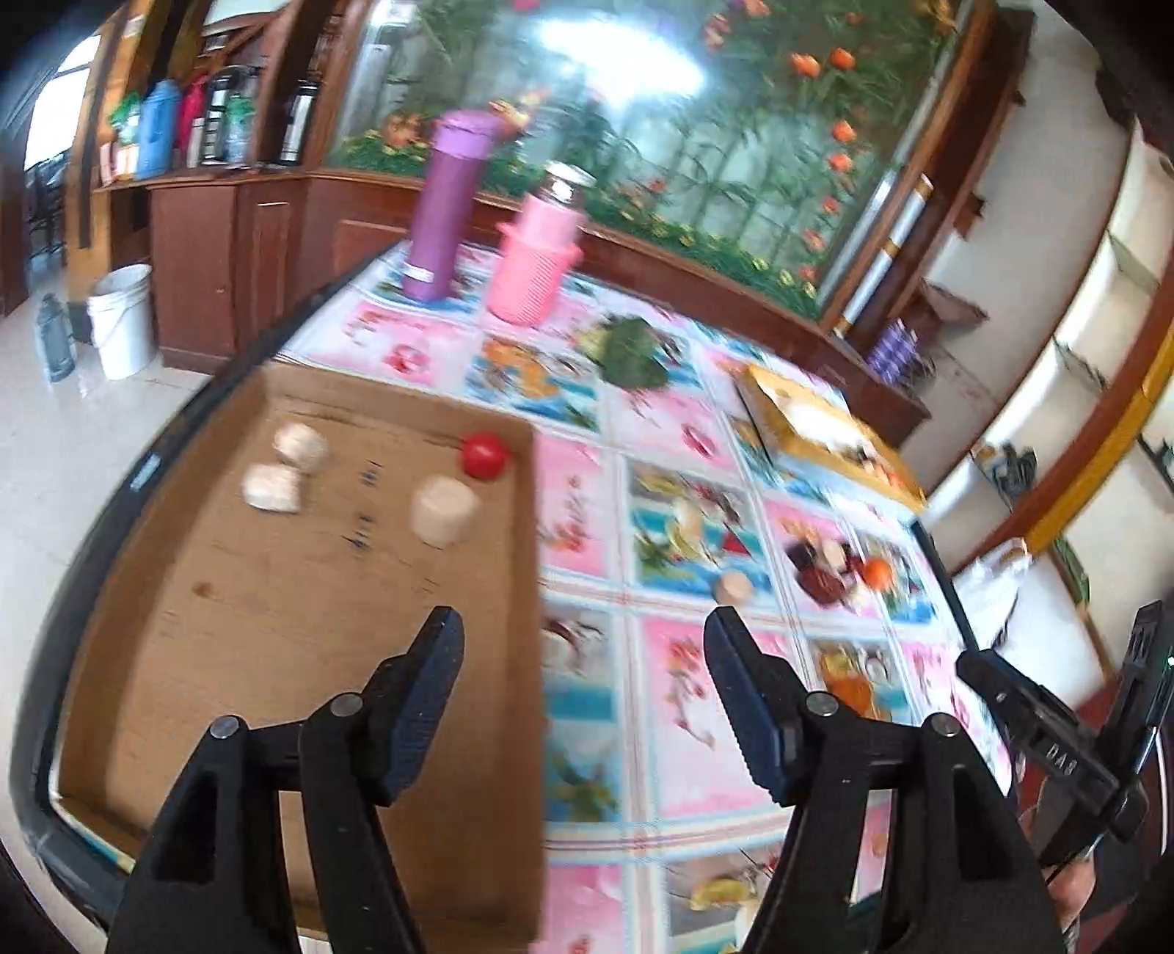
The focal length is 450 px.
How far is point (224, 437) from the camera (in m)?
0.21
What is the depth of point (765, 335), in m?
1.41
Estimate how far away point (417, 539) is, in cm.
24.7
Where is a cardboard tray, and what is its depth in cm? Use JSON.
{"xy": [226, 607], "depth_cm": 17.0}
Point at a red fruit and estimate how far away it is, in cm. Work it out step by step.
Location: (483, 452)
Edge pixels: (485, 432), (485, 481)
Span in pixels = 481 − 432 = 49 px
Real span ≈ 3.2 cm
Distance from the camera = focal length × real span ÷ span in pixels = 450 × 3.2 ÷ 49 = 29.4 cm
